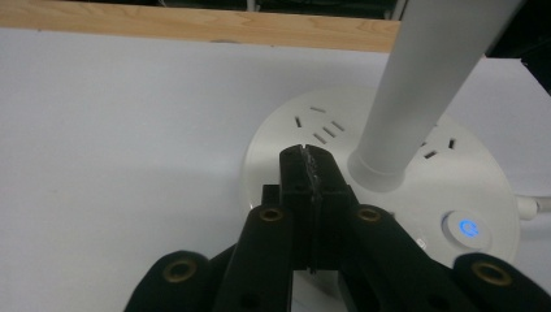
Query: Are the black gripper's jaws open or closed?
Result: closed
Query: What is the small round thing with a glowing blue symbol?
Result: a power button
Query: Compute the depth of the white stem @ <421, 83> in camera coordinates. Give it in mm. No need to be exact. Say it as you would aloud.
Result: Eighty-two millimetres.
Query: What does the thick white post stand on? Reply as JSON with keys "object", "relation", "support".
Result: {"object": "thick white post", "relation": "on", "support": "round white base"}
